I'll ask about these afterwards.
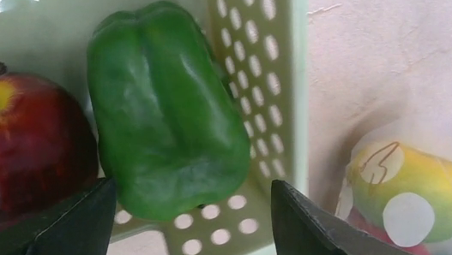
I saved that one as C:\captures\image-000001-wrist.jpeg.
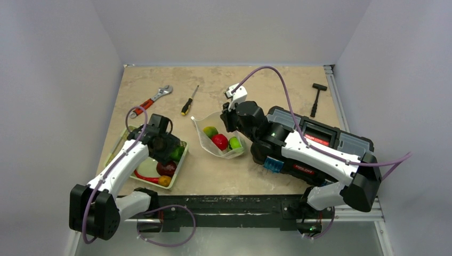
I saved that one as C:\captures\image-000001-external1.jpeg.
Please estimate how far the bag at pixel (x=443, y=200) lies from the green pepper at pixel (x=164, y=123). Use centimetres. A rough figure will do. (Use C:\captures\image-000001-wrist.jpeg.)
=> 18 cm.
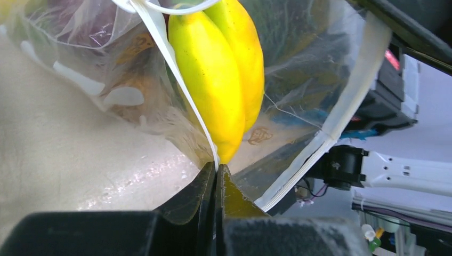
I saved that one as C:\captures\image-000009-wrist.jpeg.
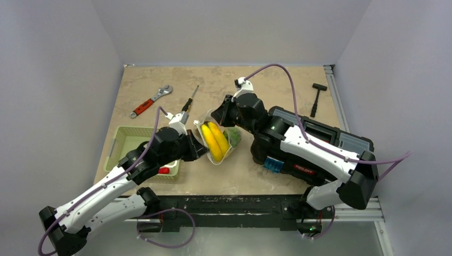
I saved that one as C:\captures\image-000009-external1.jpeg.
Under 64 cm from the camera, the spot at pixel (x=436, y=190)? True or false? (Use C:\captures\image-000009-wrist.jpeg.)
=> True.
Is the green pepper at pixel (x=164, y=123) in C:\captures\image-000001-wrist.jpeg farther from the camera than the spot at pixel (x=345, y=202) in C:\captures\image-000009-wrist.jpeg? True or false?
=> False.
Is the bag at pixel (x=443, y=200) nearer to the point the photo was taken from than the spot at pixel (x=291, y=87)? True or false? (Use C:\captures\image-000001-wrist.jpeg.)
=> False.
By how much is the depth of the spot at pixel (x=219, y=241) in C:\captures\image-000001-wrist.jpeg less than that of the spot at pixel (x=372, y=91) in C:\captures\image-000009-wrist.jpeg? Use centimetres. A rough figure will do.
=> 14 cm.
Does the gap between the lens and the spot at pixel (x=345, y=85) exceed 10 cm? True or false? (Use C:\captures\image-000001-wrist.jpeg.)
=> True.
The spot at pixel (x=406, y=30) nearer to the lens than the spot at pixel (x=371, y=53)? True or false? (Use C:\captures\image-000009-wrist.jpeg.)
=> True.
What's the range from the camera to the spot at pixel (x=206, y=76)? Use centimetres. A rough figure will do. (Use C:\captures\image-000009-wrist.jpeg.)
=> 11 cm.
